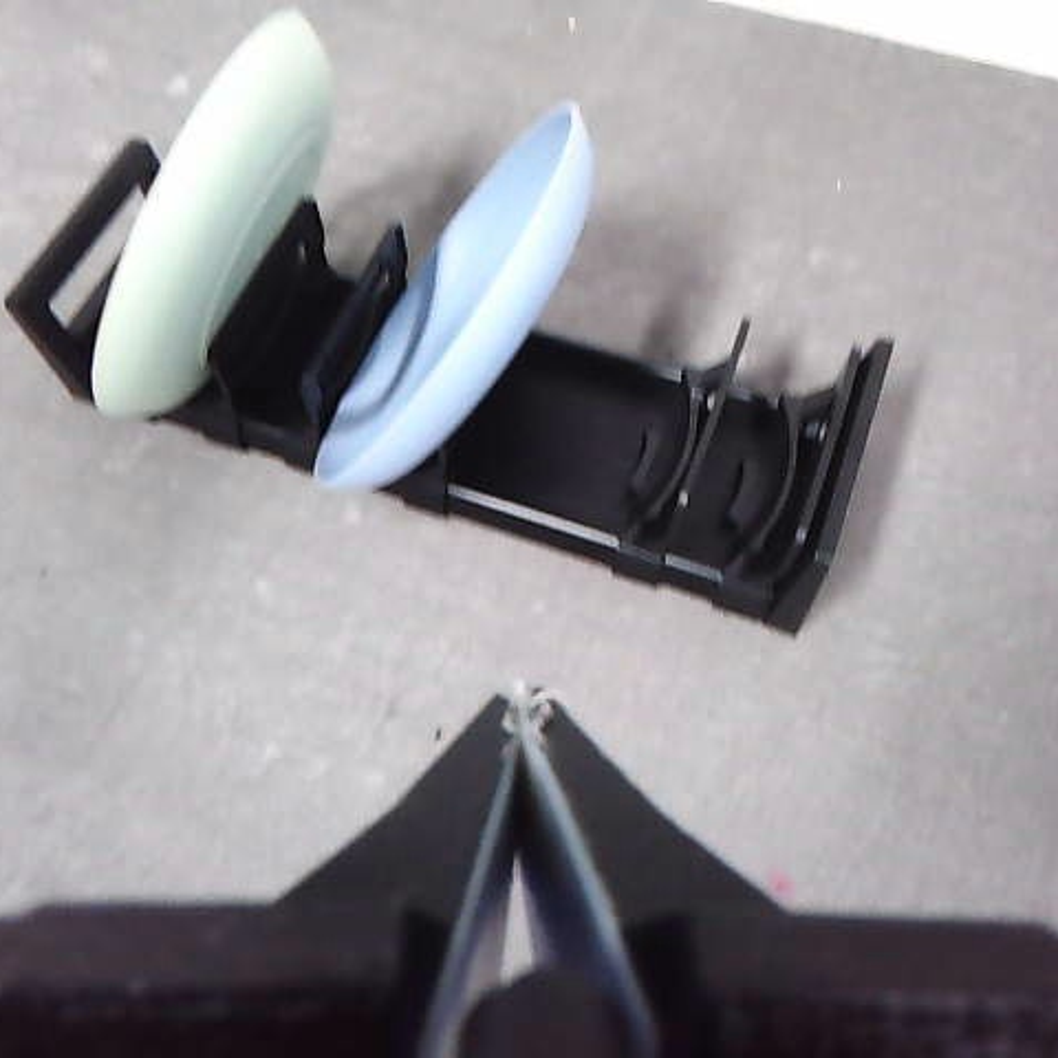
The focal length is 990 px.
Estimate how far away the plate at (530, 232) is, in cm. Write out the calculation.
Actual span ~ 17.0 cm
Edges: (348, 487), (586, 132)
Span in the image = sqrt((586 - 348)**2 + (487 - 132)**2) = 427 px
Depth = focal length * actual span / span in the image = 990 * 17.0 / 427 = 39.4 cm
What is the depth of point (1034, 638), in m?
0.460
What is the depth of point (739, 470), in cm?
49.4
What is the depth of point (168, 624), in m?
0.478
